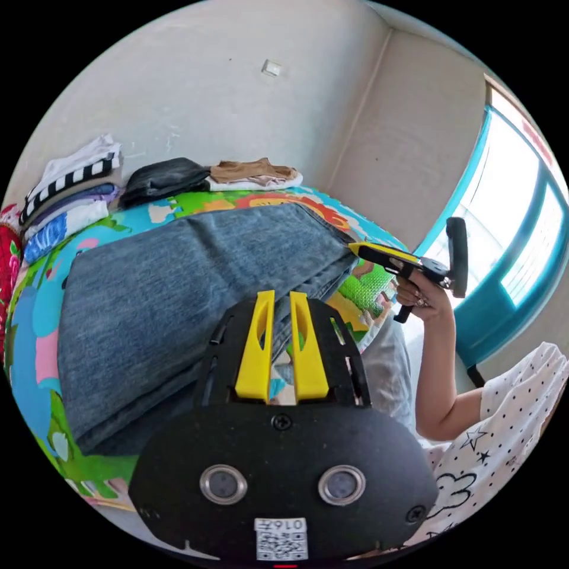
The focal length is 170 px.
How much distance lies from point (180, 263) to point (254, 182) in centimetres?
61.2

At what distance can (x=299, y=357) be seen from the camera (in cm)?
7.5

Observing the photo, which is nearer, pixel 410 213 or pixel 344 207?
pixel 344 207

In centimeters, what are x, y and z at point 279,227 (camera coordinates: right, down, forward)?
(-1.4, -14.1, 35.6)

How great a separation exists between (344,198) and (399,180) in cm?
65.0

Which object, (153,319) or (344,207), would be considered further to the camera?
(344,207)

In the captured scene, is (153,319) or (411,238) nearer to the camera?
(153,319)

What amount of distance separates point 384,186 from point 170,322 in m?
1.93

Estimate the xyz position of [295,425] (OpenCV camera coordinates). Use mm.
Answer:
(3, 45, 44)

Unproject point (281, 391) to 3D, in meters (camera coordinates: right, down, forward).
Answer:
(-0.006, 0.128, 0.189)

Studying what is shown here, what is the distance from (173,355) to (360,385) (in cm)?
18.1

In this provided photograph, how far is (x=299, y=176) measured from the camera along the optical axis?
2.544 feet

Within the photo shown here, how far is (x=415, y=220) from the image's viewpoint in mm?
1241

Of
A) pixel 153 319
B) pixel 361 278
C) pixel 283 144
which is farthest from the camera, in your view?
pixel 283 144

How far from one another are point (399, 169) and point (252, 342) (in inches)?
75.74

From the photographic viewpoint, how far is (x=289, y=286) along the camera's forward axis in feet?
0.81

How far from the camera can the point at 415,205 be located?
1176 mm

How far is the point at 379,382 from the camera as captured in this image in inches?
14.52

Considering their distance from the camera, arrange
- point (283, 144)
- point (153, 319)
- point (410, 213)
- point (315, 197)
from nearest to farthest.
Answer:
point (153, 319) < point (315, 197) < point (283, 144) < point (410, 213)

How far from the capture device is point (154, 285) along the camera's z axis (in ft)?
0.65

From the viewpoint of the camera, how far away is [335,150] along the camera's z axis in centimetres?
131.0

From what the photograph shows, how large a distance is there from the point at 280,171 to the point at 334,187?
3.995 ft

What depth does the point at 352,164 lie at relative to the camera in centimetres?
140.2
